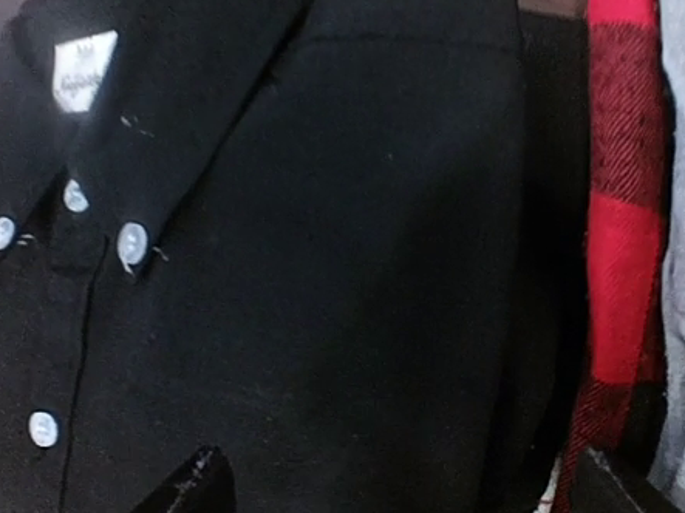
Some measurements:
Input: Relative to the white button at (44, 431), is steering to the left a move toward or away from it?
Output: toward
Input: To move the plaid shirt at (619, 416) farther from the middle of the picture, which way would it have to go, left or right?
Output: right
